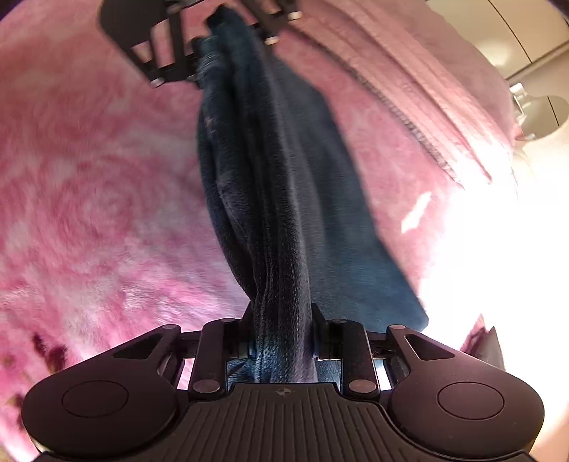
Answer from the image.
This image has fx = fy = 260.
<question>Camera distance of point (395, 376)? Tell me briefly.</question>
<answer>Approximately 0.070 m.</answer>
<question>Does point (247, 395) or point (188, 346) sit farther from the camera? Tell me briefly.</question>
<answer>Point (188, 346) is deeper.</answer>
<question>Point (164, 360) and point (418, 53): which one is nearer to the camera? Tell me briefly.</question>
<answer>Going with point (164, 360).</answer>
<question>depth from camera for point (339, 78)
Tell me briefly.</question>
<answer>It's 0.416 m away.</answer>
